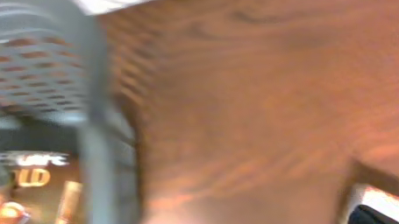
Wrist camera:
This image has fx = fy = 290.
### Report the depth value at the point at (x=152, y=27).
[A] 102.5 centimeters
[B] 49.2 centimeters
B

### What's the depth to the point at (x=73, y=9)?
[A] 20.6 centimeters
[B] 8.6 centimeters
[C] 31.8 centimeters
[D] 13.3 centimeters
A

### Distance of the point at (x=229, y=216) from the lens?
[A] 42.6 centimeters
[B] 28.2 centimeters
A

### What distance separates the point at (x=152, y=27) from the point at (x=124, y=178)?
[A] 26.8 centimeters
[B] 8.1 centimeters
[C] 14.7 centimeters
A

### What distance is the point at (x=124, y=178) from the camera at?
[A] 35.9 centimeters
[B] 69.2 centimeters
A

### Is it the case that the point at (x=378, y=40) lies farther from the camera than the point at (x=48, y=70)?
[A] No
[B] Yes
B

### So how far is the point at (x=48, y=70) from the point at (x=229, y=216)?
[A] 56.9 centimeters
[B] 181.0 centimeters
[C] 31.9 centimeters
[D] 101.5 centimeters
C

